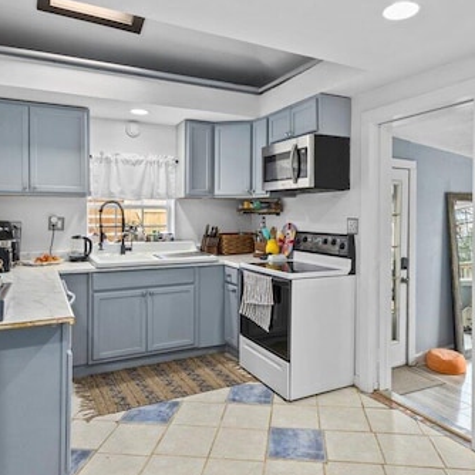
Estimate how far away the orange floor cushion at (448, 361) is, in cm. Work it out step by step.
Edges: (424, 359), (467, 364)
True size ≈ 38.2 cm
Size in the image = √((467 − 424)² + (364 − 359)²) = 43 px
Focal length ≈ 430 px
Distance = focal length × true size ÷ size in the image = 430 × 38.2 ÷ 43 = 382.0 cm
